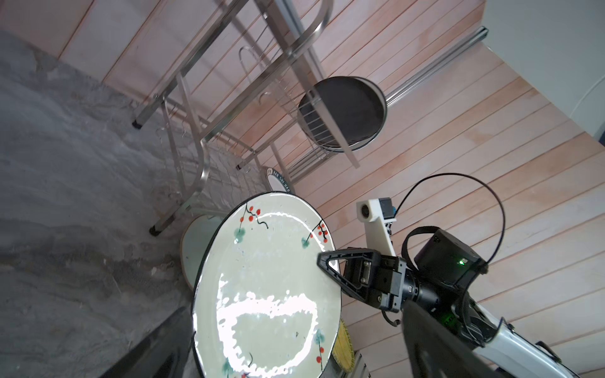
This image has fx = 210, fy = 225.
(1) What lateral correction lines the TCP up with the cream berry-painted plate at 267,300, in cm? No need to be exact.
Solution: left by 3
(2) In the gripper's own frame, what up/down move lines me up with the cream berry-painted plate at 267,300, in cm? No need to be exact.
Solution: down by 8
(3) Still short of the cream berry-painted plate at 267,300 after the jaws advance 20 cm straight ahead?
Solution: No
